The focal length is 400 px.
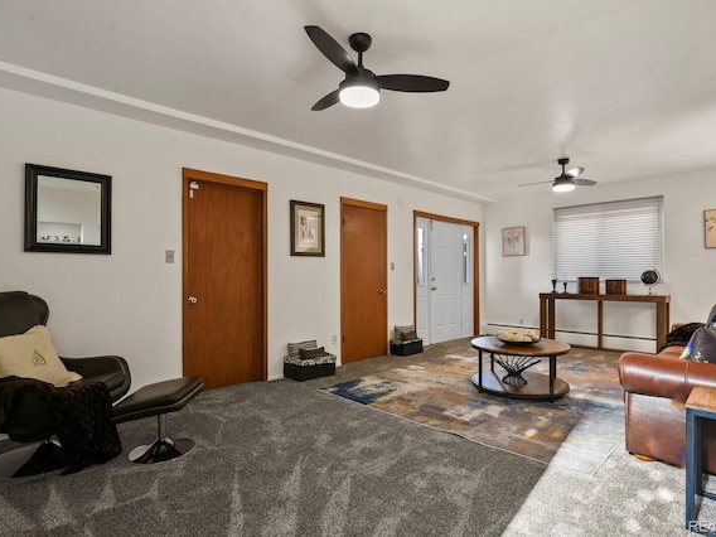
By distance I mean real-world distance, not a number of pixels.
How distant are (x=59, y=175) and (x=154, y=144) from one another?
78 centimetres

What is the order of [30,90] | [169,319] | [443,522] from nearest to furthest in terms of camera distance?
[443,522], [30,90], [169,319]

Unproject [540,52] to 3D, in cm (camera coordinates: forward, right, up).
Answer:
(246, 113, 134)

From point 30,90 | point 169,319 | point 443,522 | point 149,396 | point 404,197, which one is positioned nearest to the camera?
point 443,522

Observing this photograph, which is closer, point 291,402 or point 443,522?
point 443,522

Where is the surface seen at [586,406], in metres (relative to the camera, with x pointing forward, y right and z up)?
(3.29, 1.91, -1.15)

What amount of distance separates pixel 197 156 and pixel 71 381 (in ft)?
7.13

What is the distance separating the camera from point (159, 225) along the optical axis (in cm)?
357

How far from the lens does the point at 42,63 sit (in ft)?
8.59

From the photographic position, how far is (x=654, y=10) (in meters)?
2.05

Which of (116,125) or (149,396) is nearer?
(149,396)

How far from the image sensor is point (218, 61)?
259cm

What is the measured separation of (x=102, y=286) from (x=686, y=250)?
6831 millimetres

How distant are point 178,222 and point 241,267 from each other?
30.6 inches

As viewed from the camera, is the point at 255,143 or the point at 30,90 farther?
the point at 255,143

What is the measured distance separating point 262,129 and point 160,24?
161 cm

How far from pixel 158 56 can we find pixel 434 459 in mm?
3001

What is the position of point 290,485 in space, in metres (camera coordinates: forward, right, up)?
(2.12, -0.35, -1.15)

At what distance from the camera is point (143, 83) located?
9.47 feet

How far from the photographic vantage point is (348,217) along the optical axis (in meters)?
5.17

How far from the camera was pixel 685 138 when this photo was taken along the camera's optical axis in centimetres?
394

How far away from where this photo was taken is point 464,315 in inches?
276

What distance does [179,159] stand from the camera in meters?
3.69
